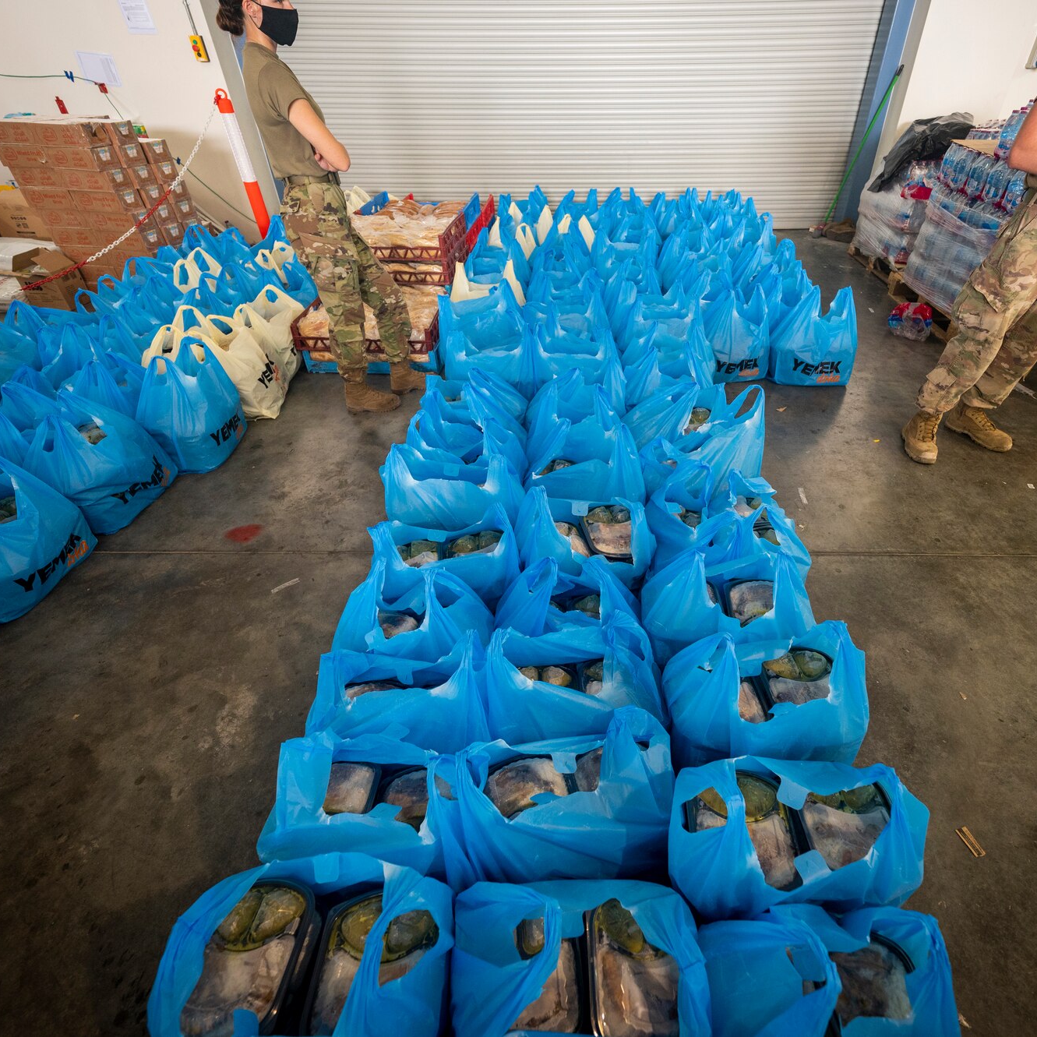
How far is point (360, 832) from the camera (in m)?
1.088
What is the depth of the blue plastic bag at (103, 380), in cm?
254.1
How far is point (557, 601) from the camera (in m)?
1.492
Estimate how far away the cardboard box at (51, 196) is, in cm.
468.8
